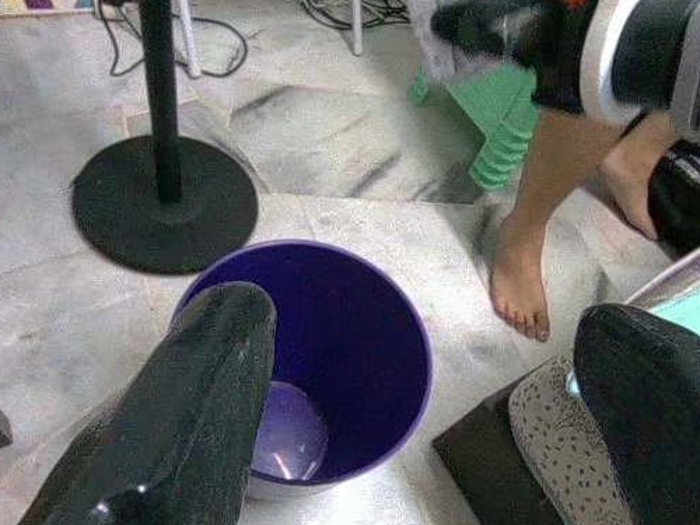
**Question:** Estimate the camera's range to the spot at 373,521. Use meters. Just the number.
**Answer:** 0.771

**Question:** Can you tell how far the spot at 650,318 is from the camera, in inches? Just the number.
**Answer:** 3.4

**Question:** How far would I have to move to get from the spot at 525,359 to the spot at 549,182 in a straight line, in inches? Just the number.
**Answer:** 12.2

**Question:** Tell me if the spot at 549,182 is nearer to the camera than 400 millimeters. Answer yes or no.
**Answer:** no

